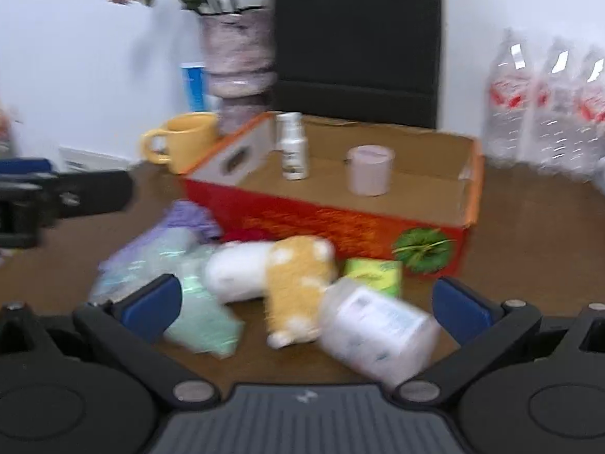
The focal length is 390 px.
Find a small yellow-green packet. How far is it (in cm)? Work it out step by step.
Pixel: (381, 275)
Endpoints: (343, 274), (401, 279)
Span in the image = sqrt((401 - 343)**2 + (279 - 274)**2) = 58 px
Real span ~ 5.5 cm
Distance = focal length * real span / span in the image = 390 * 5.5 / 58 = 37.0 cm
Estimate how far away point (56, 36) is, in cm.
94.7
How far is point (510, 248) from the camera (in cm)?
40.0
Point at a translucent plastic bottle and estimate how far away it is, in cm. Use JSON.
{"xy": [510, 78], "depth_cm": 50.0}
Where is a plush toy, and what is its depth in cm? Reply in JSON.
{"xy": [301, 270], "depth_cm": 31.6}
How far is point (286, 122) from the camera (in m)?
0.521
